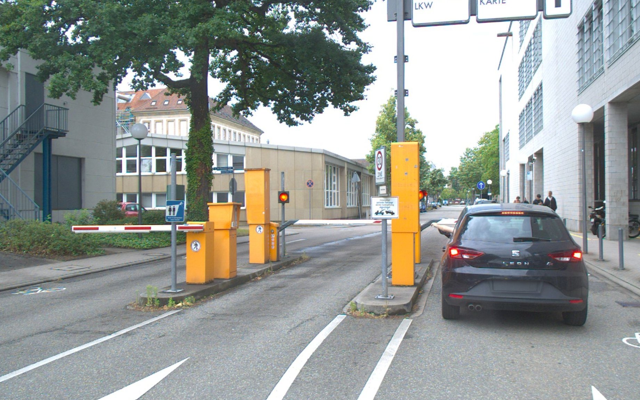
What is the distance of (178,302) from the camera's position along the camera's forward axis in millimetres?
8279

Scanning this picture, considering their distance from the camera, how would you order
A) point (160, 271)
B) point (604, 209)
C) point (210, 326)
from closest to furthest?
point (210, 326) < point (160, 271) < point (604, 209)

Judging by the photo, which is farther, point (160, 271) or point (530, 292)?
point (160, 271)

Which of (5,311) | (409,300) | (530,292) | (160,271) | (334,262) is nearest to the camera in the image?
(530,292)

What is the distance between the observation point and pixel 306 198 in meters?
39.2

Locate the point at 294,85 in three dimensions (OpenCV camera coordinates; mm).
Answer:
(-1167, -5052, 25917)

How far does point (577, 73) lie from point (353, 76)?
11.0m

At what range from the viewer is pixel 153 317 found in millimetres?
7550

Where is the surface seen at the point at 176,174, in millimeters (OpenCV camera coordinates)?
(-10586, -1764, 41556)

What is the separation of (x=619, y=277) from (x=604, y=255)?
429 cm

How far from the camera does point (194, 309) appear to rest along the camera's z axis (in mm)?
8105

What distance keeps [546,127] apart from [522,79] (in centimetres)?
1517

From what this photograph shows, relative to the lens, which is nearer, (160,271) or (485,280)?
(485,280)

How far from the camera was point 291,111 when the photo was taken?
27227 millimetres

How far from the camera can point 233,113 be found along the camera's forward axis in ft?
91.9

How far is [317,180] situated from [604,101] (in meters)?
21.4

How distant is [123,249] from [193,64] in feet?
19.5

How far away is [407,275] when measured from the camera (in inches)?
358

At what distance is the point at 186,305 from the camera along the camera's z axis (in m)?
8.30

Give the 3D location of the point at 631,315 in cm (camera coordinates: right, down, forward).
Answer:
(417, 147, 747)

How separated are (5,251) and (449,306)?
1293cm

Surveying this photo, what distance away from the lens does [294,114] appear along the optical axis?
2646 centimetres

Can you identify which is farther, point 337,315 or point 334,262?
point 334,262
